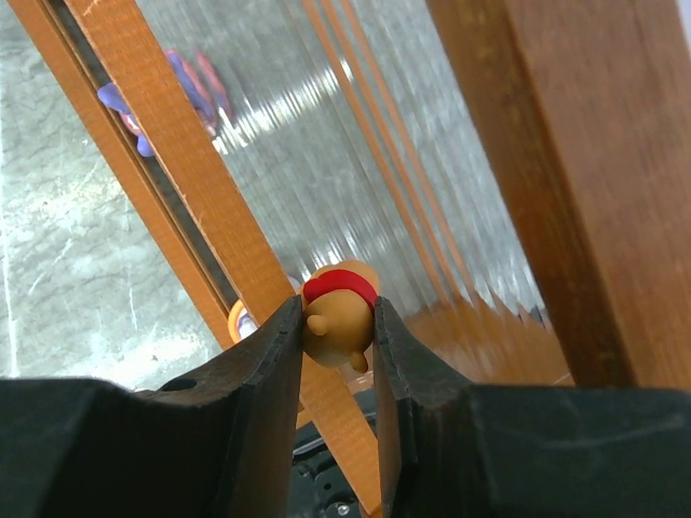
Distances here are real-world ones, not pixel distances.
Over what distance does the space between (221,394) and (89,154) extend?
11.07 inches

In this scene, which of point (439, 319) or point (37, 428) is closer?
point (37, 428)

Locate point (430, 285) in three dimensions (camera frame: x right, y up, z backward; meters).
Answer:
(0.064, -0.024, -0.356)

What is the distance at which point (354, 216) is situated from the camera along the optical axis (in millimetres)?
333

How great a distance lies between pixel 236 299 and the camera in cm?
29.8

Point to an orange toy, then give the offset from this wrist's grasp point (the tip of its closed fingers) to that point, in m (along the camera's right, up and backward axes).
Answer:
(337, 308), offset (0.000, 0.002, 0.013)

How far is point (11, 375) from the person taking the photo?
0.945 ft

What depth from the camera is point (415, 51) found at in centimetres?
32.8

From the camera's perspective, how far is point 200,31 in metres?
0.288

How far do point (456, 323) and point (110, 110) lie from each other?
0.896ft

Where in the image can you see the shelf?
[540, 162]

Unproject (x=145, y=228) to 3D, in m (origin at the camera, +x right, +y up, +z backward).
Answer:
(-0.147, 0.020, -0.297)

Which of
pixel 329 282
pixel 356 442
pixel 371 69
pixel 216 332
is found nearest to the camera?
pixel 329 282

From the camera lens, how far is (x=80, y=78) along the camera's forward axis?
0.252 meters

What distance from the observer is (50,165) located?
0.910ft

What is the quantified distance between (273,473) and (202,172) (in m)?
0.109

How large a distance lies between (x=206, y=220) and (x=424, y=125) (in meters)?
0.230

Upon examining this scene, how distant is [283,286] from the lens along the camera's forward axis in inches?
6.66

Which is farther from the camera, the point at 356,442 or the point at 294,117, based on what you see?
the point at 294,117
